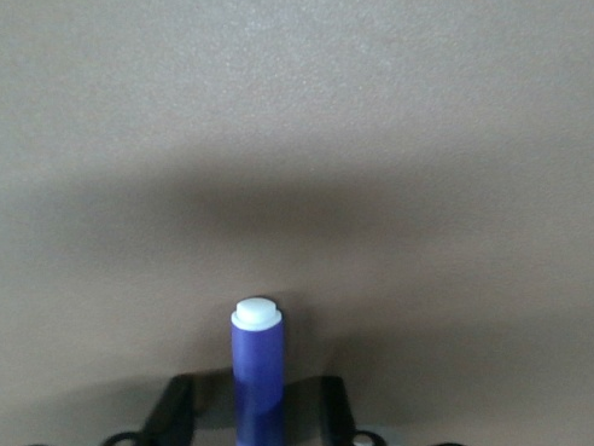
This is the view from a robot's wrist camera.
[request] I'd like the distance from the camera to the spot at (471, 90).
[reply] Estimated at 0.132 m.
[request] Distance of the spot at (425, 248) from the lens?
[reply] That's 0.141 m.
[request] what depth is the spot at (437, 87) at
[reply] 0.132 m.
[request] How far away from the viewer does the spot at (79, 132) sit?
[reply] 0.133 m, roughly.
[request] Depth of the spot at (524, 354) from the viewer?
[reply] Close to 0.148 m.
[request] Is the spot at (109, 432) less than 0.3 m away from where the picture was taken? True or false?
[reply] True.
